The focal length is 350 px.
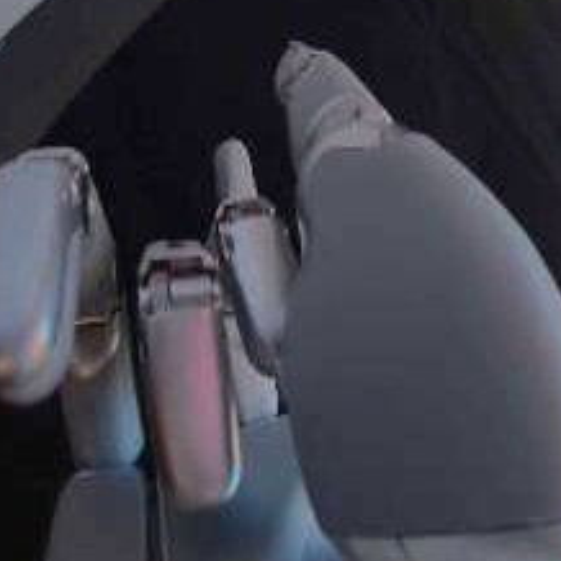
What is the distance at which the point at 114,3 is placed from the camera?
0.219 meters

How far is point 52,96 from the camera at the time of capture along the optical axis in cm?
22.2

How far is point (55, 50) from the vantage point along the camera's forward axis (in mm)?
195

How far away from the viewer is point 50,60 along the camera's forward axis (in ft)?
0.642

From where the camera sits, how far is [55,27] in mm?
181

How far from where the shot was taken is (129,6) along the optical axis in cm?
23.7

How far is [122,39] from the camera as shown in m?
0.258

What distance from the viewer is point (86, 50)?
0.226 meters
